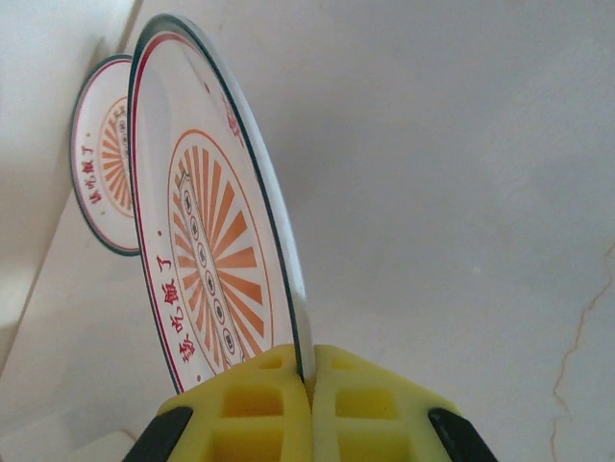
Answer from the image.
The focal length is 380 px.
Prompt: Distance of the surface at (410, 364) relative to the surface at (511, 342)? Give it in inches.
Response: 2.3 in or so.

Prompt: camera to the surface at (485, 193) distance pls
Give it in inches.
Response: Maybe 7.6 in.

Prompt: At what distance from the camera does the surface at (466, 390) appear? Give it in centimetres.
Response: The camera is 21.0 cm from the surface at (466, 390).

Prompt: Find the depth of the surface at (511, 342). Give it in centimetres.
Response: I'd estimate 19.5 cm.

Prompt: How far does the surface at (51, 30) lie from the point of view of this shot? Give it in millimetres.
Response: 316 mm from the camera.

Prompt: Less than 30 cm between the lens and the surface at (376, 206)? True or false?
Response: true

